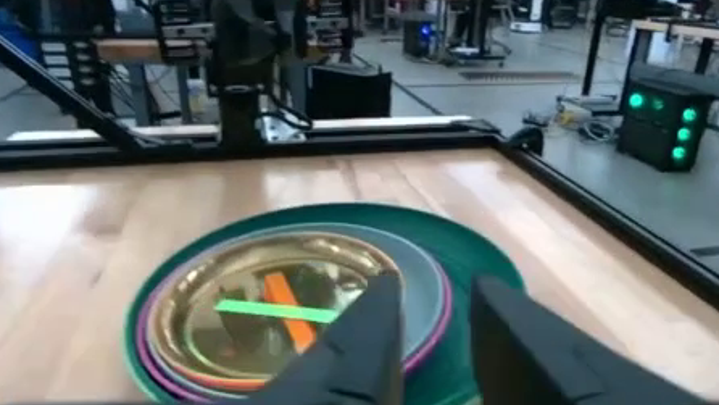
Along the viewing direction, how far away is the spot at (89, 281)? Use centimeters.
It's about 42.9 cm away.
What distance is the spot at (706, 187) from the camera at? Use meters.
2.831 m, roughly.
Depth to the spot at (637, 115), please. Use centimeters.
321.3 cm from the camera.
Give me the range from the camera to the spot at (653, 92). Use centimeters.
Its depth is about 309.3 cm.
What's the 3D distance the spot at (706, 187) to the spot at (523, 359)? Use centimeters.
It's about 335.5 cm.
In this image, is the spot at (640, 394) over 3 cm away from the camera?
yes
